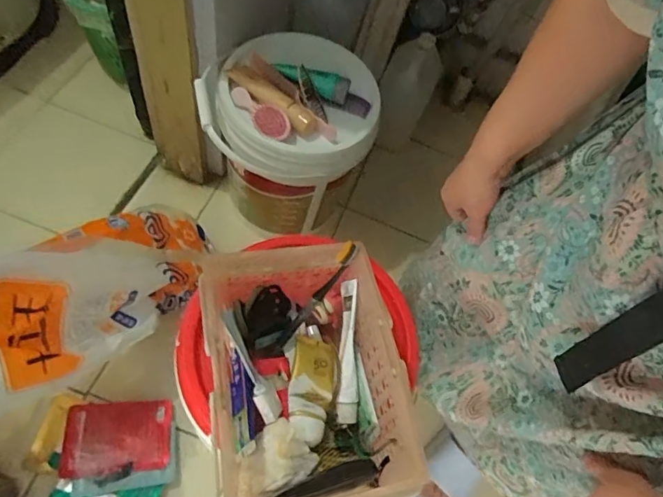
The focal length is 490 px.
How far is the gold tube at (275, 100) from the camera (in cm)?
88.7
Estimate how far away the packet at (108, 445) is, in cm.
87.5
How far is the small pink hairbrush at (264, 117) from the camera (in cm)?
87.3
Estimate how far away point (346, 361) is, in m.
0.55
